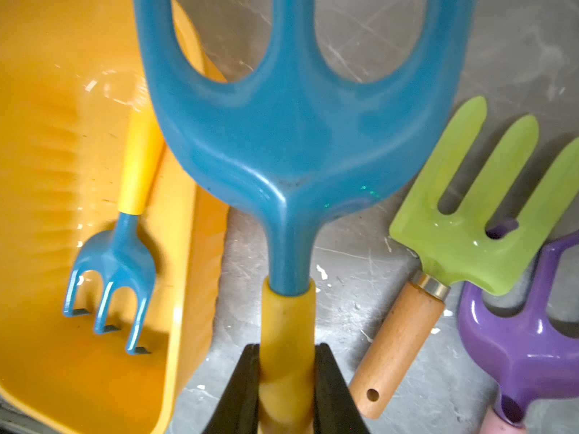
What is the depth value of the surface at column 163, row 228 (centimeters)?
Answer:
19.2
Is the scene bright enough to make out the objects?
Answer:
Yes, the scene is lit well enough for the objects to be seen clearly.
ok so the surface at column 284, row 369 and the surface at column 142, row 247, which one is further away from the camera in this shot
Answer:
surface at column 142, row 247
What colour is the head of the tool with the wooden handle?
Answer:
The head of the wooden-handled tool is light green.
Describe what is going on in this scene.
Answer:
A gripper at the bottom edge is holding a fork-like hand tool up close to the camera. Below it, another small tool lies in an open bin, and two more forked tools rest on a scuffed grey surface to the right.
what depth is the small rake at pixel column 114, row 258 at
[centimeters]
Answer:
17.5
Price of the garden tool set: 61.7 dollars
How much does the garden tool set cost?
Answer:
The garden tool set costs 61.7 dollars.
Report the depth value at the storage box at pixel column 20, row 131. [centimeters]
Answer:
16.5
